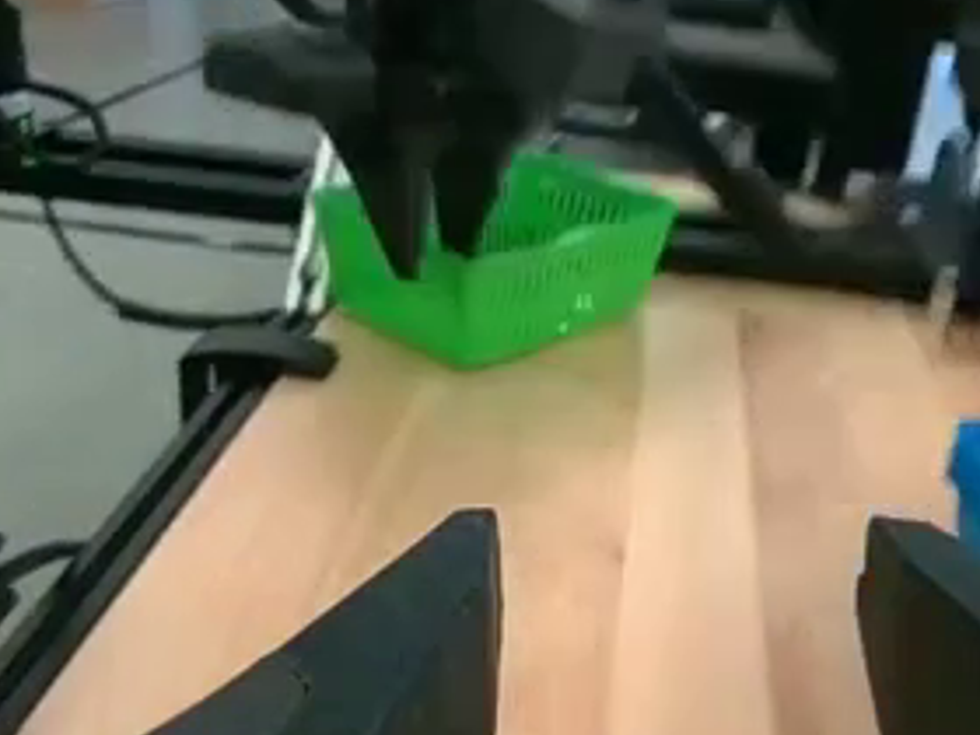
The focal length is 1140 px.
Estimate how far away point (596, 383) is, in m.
0.494
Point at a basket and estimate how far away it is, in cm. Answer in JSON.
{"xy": [509, 274], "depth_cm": 47.6}
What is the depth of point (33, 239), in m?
2.707
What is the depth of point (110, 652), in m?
0.313
